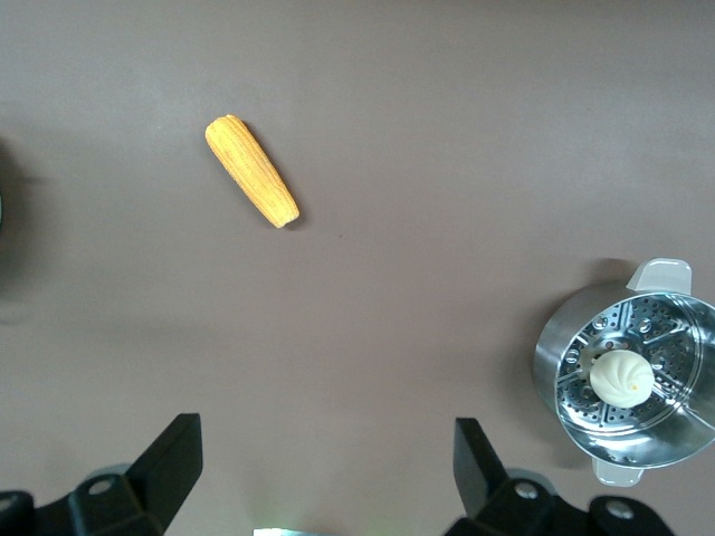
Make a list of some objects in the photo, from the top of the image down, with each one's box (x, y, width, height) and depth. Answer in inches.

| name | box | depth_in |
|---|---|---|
| yellow corn cob | [206, 115, 93, 113] | 20.8 |
| silver metal strainer pot | [534, 259, 181, 227] | 23.1 |

